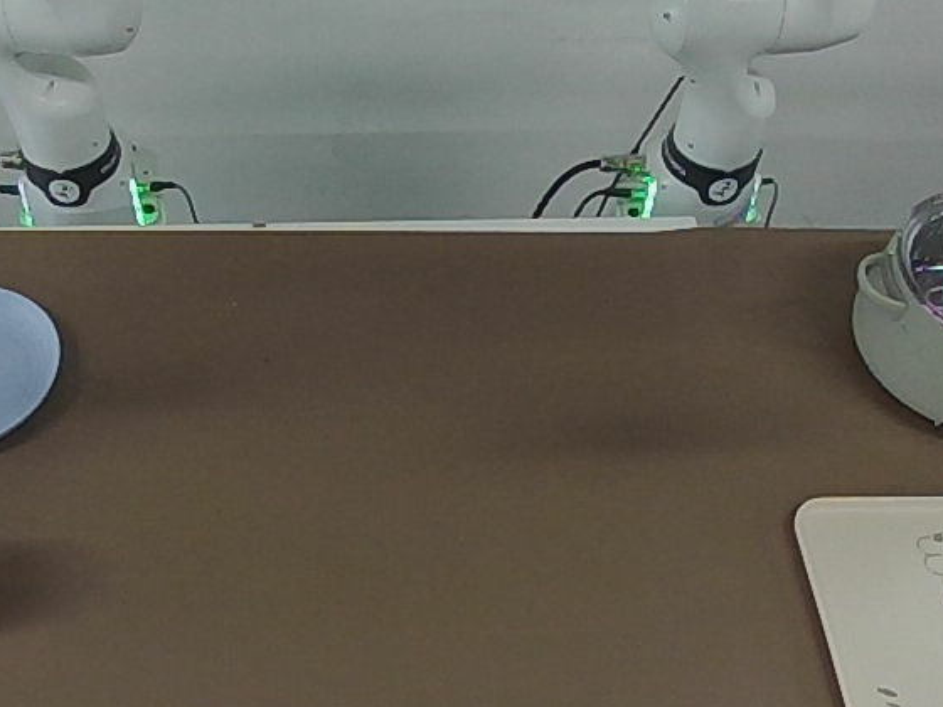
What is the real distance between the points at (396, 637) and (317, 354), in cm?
34.5
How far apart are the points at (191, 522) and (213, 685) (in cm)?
17.1
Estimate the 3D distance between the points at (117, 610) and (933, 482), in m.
0.813
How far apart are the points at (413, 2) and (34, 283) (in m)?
0.862
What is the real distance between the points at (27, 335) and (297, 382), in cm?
30.2
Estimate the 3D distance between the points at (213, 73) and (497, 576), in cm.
117.9
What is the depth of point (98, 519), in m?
1.007
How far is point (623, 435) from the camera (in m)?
1.078
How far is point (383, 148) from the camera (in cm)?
193.7
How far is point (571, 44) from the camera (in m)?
1.771
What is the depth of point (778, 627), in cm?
95.1
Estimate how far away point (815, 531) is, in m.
1.000
